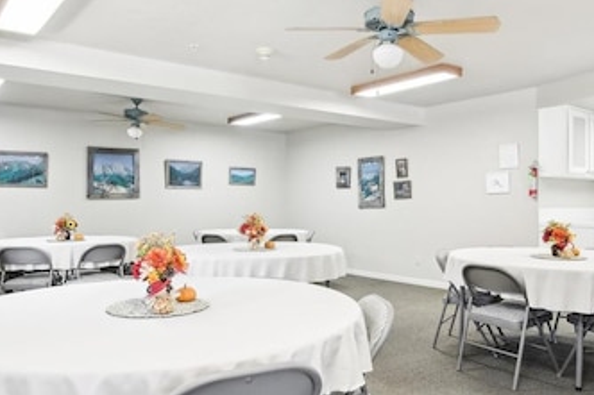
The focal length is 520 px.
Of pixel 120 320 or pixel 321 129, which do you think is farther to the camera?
pixel 321 129

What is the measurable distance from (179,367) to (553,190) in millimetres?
5894

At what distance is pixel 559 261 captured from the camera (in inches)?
143

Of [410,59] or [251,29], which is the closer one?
[251,29]

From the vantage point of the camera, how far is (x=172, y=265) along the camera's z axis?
2120 mm

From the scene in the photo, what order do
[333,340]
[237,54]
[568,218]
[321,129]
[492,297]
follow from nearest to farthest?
[333,340] → [492,297] → [237,54] → [568,218] → [321,129]

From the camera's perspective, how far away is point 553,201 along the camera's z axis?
6.19m

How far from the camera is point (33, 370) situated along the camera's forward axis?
141 centimetres

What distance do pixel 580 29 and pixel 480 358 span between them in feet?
8.91

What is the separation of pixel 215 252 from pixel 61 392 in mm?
3021

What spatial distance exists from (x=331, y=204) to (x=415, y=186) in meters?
1.85

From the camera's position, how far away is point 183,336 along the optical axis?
1743 millimetres

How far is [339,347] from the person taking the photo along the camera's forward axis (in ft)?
5.72

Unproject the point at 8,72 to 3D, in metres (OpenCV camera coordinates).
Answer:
(-2.47, -1.07, 4.55)

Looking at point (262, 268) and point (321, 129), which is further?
point (321, 129)

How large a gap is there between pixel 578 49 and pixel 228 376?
15.1 ft

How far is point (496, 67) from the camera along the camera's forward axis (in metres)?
5.19

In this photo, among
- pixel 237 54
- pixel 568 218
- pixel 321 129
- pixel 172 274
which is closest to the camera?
pixel 172 274

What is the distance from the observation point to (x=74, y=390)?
1.39 metres

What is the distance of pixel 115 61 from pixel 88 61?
23 cm

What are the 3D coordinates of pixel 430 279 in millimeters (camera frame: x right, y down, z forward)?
(1915, 1181, 7322)

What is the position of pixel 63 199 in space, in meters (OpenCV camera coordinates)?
(-3.34, 0.03, 7.53)

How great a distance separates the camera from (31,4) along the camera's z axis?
3330 millimetres
